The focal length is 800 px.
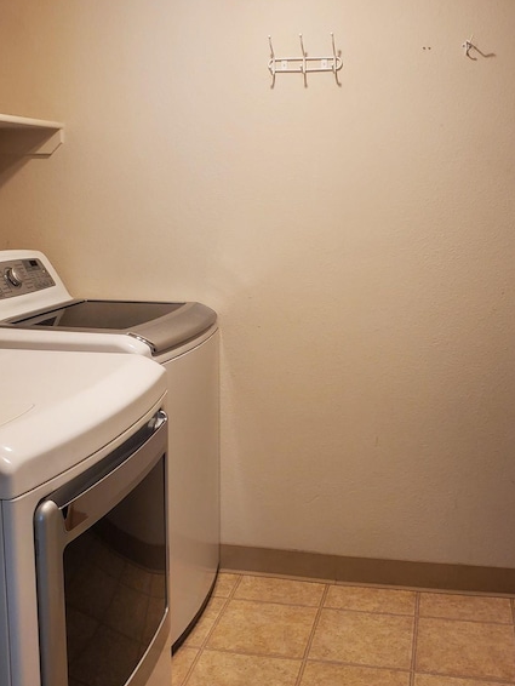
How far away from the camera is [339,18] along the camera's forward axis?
248 cm

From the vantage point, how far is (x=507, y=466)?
2.60 metres

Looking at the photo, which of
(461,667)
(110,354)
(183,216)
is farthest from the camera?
(183,216)

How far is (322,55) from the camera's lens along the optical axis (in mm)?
2504

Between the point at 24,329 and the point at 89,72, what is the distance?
972 millimetres

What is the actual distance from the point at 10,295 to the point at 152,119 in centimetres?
75

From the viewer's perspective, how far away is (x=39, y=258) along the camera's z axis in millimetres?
2765

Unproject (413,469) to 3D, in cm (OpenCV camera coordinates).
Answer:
(53, 43, 268)

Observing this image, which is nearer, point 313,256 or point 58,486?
point 58,486

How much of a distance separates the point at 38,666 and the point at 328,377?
5.11 feet

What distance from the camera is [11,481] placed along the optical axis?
3.99 feet

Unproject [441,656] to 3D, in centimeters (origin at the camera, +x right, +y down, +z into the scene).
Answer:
(55, 93, 235)

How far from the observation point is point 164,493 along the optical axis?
73.2 inches

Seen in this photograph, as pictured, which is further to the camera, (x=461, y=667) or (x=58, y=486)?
(x=461, y=667)

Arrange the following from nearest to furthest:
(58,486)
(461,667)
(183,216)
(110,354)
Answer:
(58,486) < (110,354) < (461,667) < (183,216)

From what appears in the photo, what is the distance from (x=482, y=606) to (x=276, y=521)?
0.75m

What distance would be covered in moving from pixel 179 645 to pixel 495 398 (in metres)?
1.25

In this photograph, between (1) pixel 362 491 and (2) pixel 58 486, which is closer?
(2) pixel 58 486

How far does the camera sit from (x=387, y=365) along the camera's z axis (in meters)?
2.64

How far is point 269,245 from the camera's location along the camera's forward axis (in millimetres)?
2661

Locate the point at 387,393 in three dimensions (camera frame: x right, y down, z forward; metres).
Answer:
(0.44, 0.17, 2.66)

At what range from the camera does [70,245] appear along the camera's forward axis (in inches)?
111

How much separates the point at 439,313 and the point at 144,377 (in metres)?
1.21
